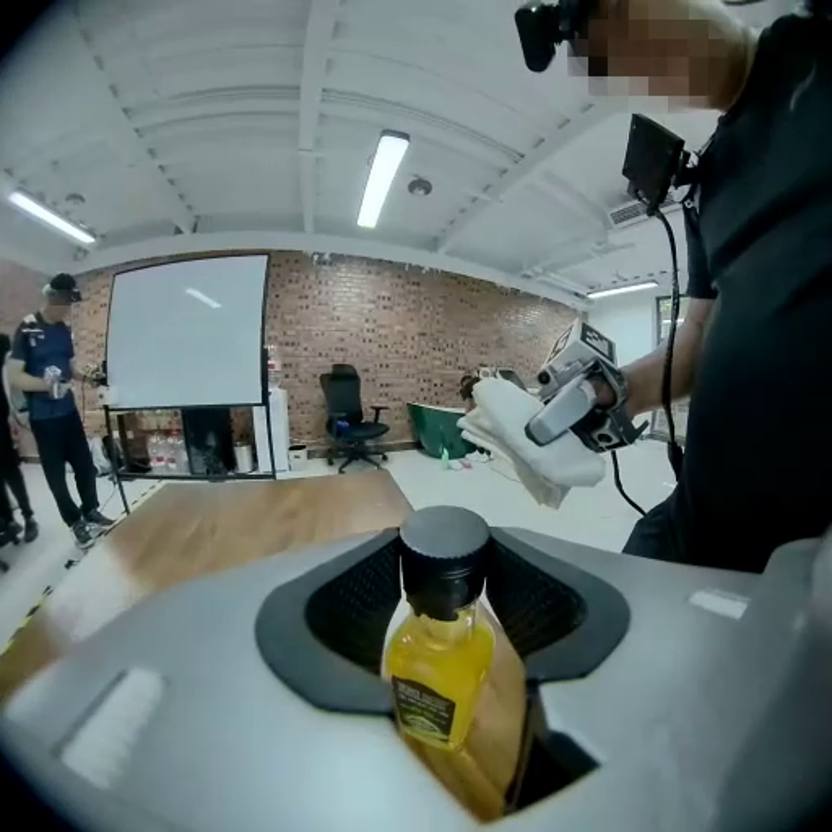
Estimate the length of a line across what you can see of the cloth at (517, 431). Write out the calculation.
Actual size: about 13.5 cm
Opposite edges: (473, 393), (580, 486)
Size in the image = sqrt((580 - 473)^2 + (486 - 393)^2) = 142 px
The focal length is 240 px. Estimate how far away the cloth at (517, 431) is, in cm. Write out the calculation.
Distance from the camera = focal length * actual size / size in the image = 240 * 13.5 / 142 = 22.8 cm
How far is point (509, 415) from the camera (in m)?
0.227
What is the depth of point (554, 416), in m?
0.222
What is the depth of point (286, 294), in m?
2.426
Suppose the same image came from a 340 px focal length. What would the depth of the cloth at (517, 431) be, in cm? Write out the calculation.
Distance from the camera = focal length * actual size / size in the image = 340 * 13.5 / 142 = 32.3 cm
